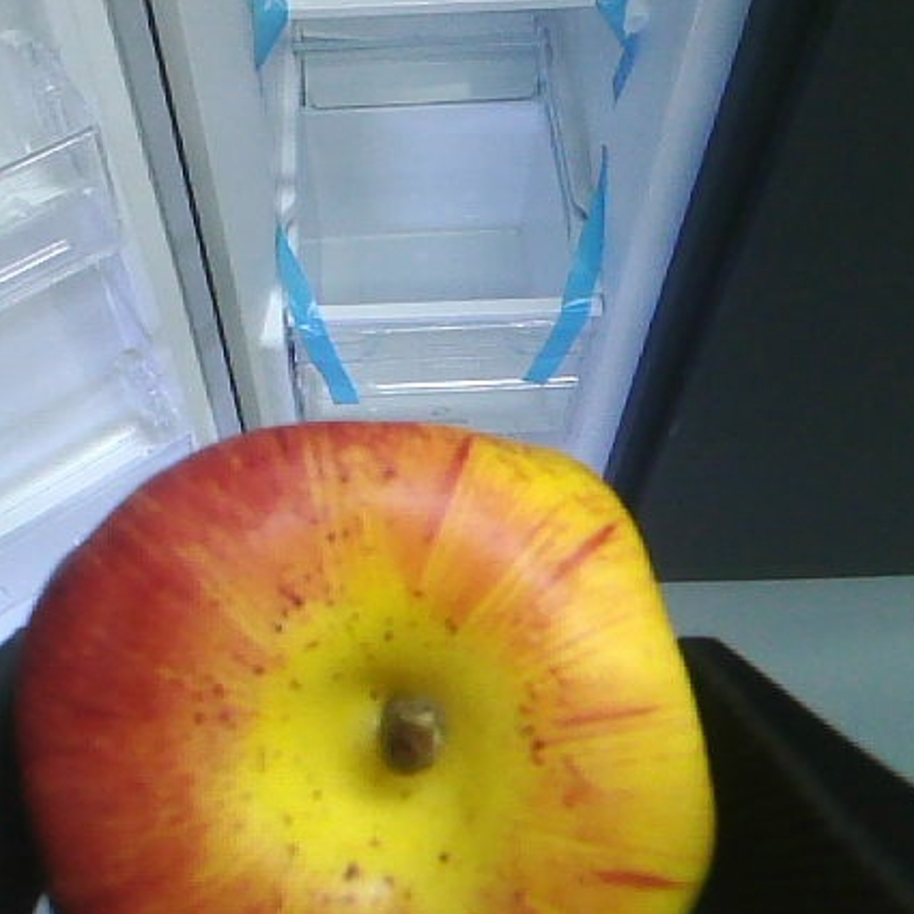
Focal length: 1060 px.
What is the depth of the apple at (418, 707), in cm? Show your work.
Physical size ≈ 6.0 cm
Edges: (18, 707), (693, 707)
Size in pixels = 693 − 18 = 675 px
Depth = focal length × physical size ÷ size in pixels = 1060 × 6.0 ÷ 675 = 9.4 cm
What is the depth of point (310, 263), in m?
1.110
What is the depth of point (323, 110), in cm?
117.1
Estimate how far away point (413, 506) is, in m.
0.099
